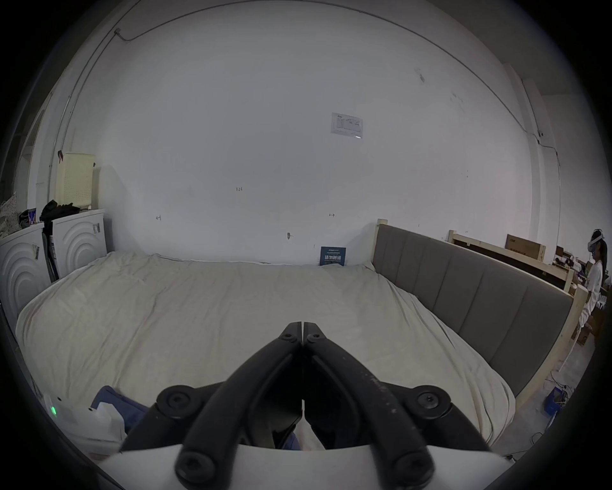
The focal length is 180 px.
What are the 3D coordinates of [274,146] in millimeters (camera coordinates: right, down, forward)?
(-205, -631, 1038)

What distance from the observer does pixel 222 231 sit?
3.680ft

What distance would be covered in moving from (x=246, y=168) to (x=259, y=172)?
0.290ft

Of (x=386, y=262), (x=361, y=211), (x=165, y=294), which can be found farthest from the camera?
(x=361, y=211)

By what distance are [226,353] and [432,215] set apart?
163.5cm

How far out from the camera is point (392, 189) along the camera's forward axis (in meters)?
1.189

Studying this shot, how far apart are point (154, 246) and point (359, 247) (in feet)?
5.097

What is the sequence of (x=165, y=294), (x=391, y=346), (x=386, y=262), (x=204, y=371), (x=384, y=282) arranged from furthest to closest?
(x=386, y=262) > (x=384, y=282) > (x=165, y=294) > (x=391, y=346) > (x=204, y=371)

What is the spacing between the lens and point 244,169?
3.449 ft

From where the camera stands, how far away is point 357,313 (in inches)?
24.78

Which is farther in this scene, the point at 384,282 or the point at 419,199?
the point at 419,199

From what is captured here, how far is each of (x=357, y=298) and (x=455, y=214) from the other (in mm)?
1398

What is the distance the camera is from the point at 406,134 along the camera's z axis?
3.593 feet

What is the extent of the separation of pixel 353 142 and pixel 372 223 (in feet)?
1.908

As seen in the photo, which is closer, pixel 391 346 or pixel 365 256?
pixel 391 346

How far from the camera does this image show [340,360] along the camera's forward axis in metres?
0.067

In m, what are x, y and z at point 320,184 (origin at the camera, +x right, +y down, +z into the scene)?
(0.090, -0.398, 1.130)

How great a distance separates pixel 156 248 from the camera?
1.078m

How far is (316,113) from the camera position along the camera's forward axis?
1.008m

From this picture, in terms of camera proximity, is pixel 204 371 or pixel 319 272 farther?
pixel 319 272

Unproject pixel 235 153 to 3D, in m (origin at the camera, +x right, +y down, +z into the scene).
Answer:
(-0.460, -0.592, 1.017)

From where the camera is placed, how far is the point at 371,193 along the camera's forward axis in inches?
46.46

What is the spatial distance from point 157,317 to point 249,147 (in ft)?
3.466
